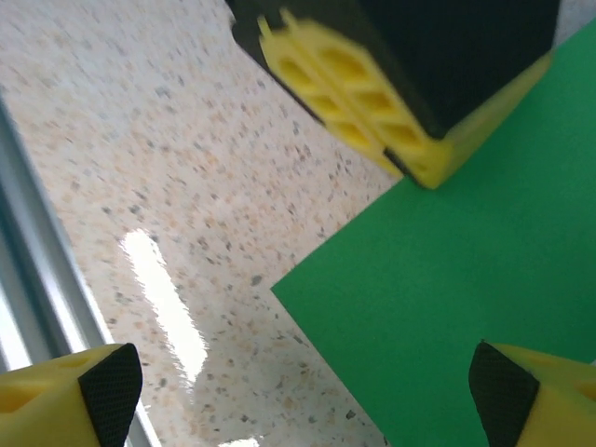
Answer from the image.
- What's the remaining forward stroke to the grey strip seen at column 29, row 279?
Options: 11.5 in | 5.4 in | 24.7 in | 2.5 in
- 2.5 in
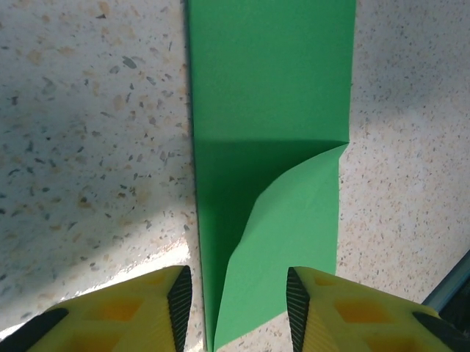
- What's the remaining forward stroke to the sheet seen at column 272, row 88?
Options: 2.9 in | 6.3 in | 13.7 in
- 2.9 in
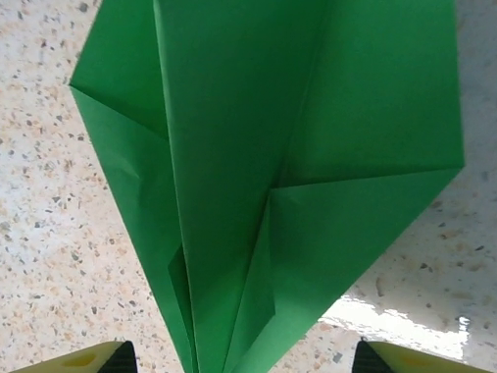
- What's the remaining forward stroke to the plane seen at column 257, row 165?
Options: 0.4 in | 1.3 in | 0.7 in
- 1.3 in
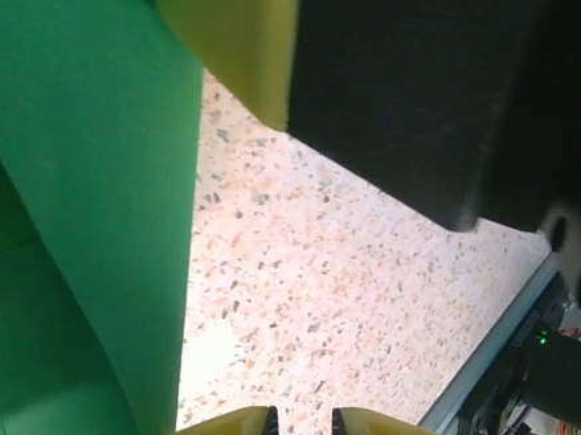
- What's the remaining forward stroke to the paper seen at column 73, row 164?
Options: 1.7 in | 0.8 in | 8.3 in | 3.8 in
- 0.8 in
